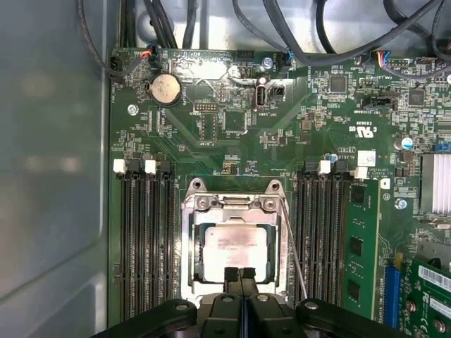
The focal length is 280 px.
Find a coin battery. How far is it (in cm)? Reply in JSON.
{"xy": [165, 90], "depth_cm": 19.1}
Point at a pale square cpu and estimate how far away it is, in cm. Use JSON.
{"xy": [237, 247], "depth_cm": 19.2}
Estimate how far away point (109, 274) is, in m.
0.198
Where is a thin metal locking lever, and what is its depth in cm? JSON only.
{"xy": [293, 250], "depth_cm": 19.9}
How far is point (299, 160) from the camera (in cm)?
20.1
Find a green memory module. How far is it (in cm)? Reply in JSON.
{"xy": [360, 247], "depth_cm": 18.0}
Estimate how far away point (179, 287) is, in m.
0.199
